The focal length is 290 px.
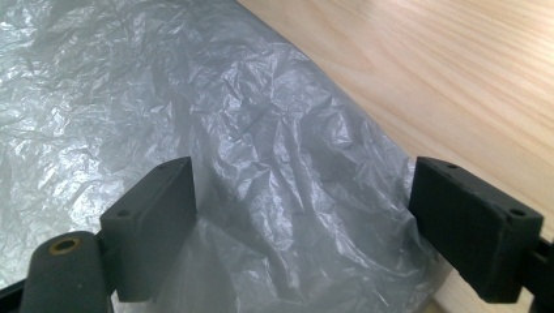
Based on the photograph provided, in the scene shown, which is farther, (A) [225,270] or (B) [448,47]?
(B) [448,47]

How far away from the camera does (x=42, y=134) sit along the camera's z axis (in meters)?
0.10

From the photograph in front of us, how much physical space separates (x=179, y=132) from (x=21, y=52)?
0.10m

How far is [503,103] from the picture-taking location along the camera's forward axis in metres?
0.13

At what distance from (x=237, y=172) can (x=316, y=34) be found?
0.10 metres

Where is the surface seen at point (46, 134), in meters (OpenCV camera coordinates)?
(-0.086, -0.008, 0.105)

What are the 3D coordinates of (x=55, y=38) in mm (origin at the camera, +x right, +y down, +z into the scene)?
(-110, -59, 141)

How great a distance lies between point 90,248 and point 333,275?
6.1 centimetres

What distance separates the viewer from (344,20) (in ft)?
0.52

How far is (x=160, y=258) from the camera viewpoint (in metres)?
0.07

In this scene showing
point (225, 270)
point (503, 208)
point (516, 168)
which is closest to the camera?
point (503, 208)

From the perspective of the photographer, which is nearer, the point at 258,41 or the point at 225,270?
the point at 225,270

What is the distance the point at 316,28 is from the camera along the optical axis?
154 millimetres

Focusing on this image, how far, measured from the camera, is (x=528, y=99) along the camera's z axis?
0.13 metres

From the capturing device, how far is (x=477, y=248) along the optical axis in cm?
6.6

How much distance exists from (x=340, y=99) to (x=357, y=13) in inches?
3.04

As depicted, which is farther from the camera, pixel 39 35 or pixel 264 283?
pixel 39 35

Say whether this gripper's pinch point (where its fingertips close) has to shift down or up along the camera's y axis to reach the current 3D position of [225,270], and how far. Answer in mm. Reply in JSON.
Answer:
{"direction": "down", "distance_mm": 27}

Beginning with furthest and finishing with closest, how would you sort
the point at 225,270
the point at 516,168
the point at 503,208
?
1. the point at 516,168
2. the point at 225,270
3. the point at 503,208

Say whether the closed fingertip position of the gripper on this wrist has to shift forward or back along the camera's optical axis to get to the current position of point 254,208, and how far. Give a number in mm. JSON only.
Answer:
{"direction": "back", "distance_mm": 21}

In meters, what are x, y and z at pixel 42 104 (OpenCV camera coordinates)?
(-0.095, -0.021, 0.115)

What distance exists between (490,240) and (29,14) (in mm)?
224

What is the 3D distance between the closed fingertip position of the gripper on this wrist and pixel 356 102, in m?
0.04

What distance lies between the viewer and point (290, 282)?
80mm

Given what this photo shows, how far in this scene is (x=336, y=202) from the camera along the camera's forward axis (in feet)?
0.30

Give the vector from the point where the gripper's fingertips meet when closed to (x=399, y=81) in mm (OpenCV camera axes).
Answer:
(50, -42, 23)

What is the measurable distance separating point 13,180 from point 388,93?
151 millimetres
